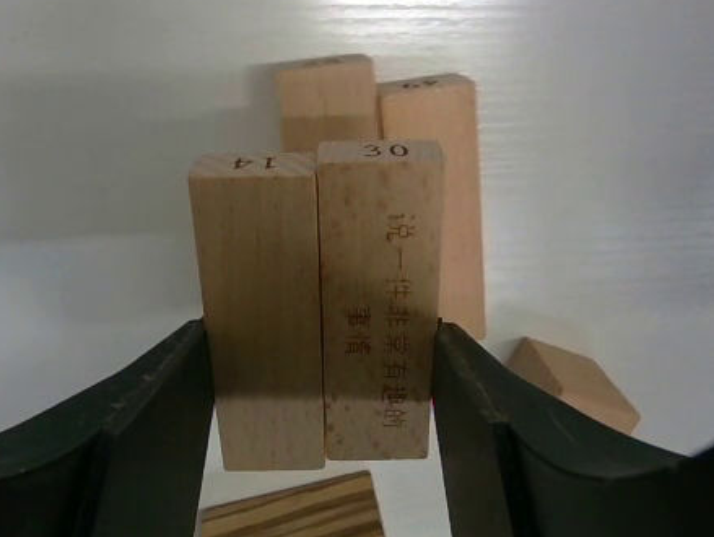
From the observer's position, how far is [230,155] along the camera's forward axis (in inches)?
5.07

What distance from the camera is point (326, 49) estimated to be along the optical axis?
0.160 m

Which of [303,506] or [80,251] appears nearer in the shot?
[80,251]

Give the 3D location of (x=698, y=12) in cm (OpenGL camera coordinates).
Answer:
(9.2, 6.9, -16.9)

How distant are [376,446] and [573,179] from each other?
0.096 metres

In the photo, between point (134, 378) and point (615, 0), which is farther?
point (615, 0)

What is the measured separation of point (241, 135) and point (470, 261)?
0.232ft

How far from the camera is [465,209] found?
16.9 centimetres

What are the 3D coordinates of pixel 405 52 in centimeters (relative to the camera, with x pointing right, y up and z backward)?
(1.3, 5.6, -16.3)

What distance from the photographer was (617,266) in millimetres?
200

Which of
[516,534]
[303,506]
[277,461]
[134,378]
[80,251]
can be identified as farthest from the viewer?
[303,506]

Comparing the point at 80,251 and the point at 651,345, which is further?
the point at 651,345

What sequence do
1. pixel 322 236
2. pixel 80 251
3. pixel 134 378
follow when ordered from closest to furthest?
pixel 134 378 < pixel 322 236 < pixel 80 251

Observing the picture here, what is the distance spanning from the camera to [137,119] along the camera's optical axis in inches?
6.34

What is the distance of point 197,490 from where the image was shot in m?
0.126

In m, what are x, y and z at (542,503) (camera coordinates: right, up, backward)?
(0.018, -0.023, -0.062)

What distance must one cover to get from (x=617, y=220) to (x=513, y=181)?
3.7cm

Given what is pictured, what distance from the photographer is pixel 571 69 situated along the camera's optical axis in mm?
171

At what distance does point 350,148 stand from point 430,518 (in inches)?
6.36

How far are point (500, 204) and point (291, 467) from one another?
0.093 meters

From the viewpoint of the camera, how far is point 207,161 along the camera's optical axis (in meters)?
0.126

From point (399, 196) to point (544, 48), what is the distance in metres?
0.076

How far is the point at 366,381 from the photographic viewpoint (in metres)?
0.142
